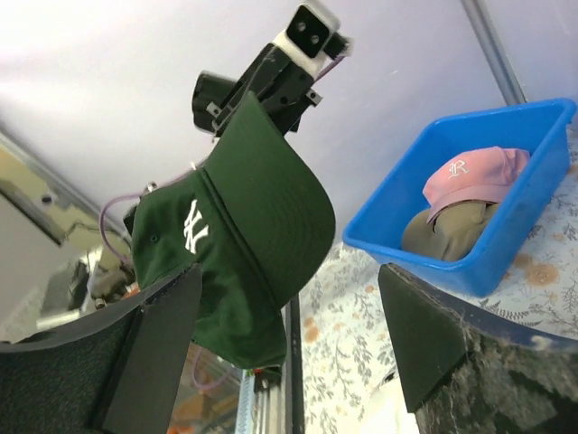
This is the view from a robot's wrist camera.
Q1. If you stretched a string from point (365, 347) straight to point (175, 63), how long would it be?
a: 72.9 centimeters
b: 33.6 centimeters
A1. a

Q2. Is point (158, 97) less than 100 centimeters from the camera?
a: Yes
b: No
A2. a

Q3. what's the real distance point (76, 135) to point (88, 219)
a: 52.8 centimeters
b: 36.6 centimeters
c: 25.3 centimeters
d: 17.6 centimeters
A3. c

